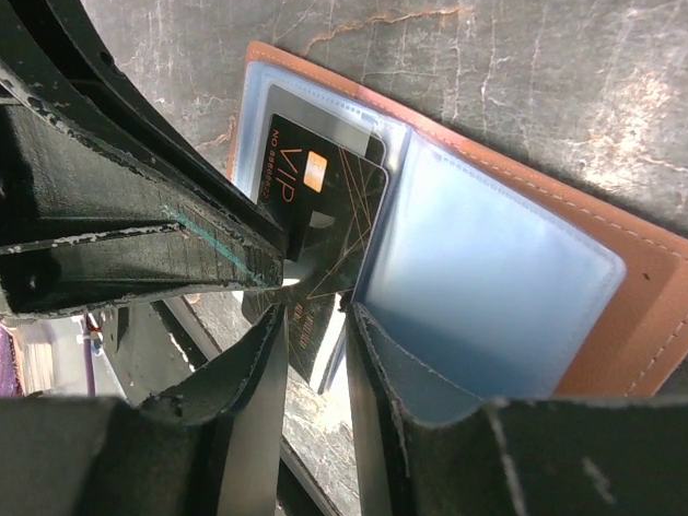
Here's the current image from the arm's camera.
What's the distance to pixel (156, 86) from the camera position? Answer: 25cm.
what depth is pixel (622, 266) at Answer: 9cm.
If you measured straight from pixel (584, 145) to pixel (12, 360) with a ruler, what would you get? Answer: 91cm.
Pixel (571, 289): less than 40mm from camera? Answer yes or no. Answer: No.
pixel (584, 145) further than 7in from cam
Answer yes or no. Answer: No.
